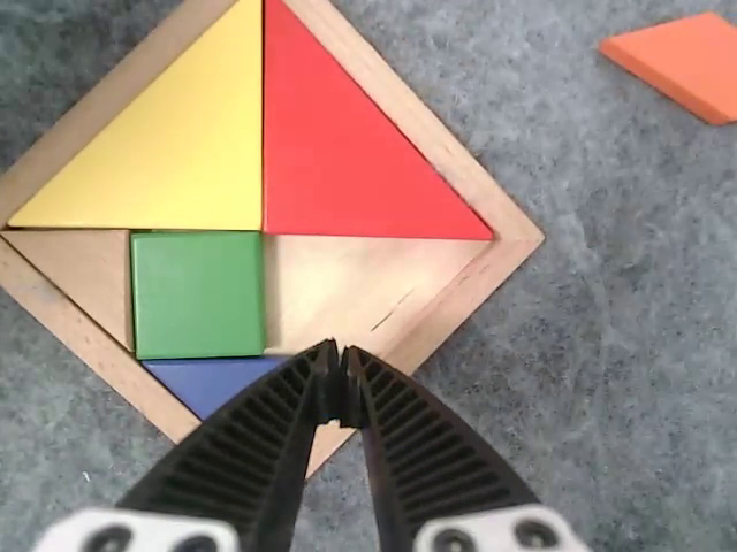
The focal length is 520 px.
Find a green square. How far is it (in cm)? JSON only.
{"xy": [197, 293], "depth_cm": 15.4}
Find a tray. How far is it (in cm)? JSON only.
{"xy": [507, 236], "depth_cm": 16.5}
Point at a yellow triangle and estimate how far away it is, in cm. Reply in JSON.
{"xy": [174, 151], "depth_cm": 15.0}
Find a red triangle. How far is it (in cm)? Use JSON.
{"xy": [347, 151], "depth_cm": 15.5}
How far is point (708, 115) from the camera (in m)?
0.172
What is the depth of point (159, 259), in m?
0.152
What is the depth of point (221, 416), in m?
0.099
